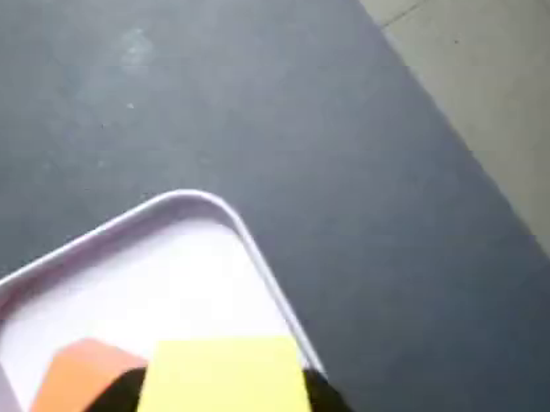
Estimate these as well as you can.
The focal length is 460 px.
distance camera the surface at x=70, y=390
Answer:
10.6 centimeters
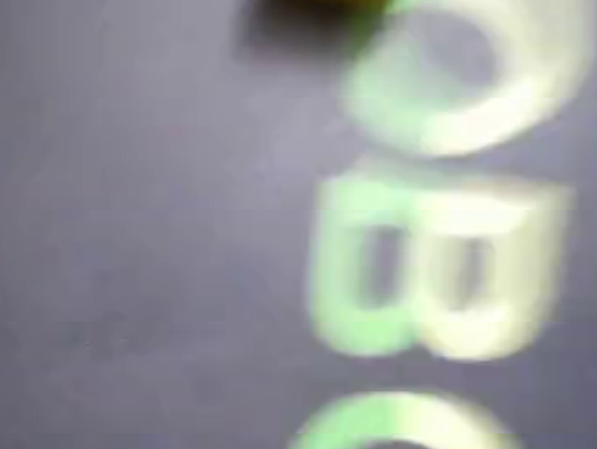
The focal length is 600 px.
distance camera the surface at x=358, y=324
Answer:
11.3 centimeters
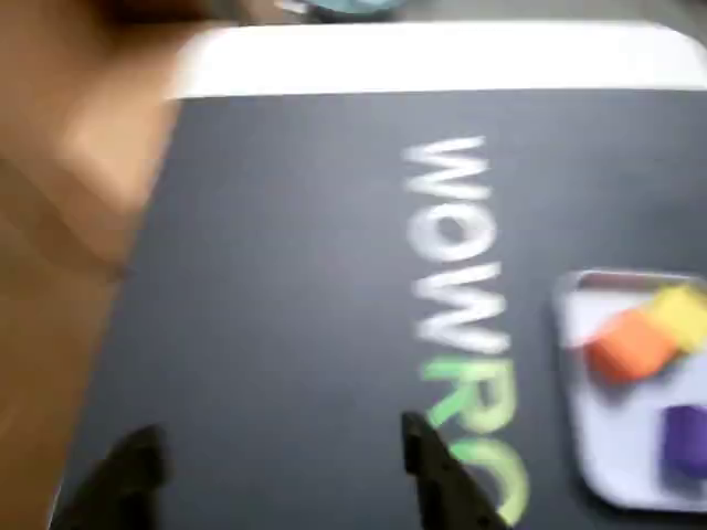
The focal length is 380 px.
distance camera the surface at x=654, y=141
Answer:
27.1 centimeters
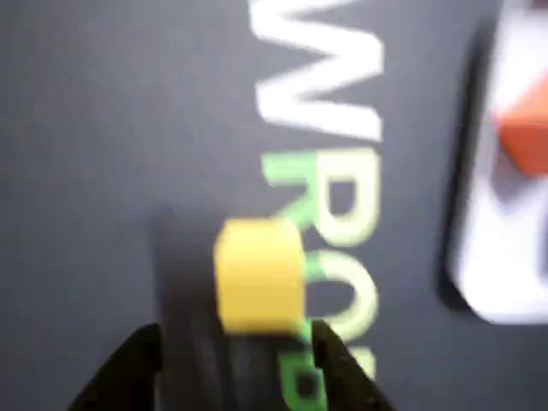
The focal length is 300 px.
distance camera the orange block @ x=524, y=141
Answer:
8.9 centimeters
